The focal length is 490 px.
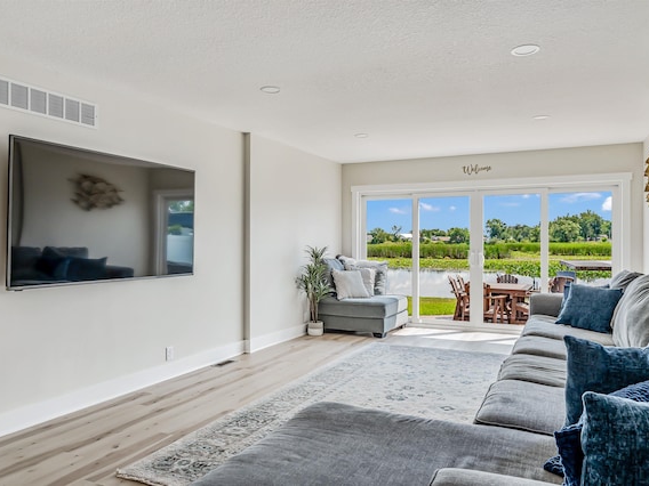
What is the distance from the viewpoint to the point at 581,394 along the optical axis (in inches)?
56.4

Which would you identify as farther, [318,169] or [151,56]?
[318,169]

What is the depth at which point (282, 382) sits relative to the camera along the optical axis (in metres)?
4.22

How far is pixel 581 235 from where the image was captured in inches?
250

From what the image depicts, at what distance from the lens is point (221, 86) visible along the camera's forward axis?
3.80 metres

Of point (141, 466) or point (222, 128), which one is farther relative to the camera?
point (222, 128)

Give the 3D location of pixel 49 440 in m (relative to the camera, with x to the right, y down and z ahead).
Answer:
(-1.68, 1.21, 3.02)

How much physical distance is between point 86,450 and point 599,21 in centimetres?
378

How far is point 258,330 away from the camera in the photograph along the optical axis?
5.57 meters

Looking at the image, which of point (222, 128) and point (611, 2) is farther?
point (222, 128)

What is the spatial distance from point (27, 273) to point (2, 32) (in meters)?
1.43

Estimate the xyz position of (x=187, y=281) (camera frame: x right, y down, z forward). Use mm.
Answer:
(-1292, 362, 4650)

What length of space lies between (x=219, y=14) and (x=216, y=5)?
0.10 m

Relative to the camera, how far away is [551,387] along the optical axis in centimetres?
234

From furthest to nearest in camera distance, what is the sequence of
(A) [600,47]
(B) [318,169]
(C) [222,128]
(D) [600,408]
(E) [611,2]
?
1. (B) [318,169]
2. (C) [222,128]
3. (A) [600,47]
4. (E) [611,2]
5. (D) [600,408]

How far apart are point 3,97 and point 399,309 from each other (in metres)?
5.12

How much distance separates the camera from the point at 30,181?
315 cm

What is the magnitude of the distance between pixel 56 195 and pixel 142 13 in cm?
142

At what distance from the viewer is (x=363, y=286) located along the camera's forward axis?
6.78 metres

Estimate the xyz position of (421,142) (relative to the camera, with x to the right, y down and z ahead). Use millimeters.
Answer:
(1171, -1226, 5890)

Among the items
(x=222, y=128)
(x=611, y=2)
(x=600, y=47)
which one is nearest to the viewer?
(x=611, y=2)

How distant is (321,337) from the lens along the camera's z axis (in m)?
6.32

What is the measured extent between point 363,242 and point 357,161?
127cm
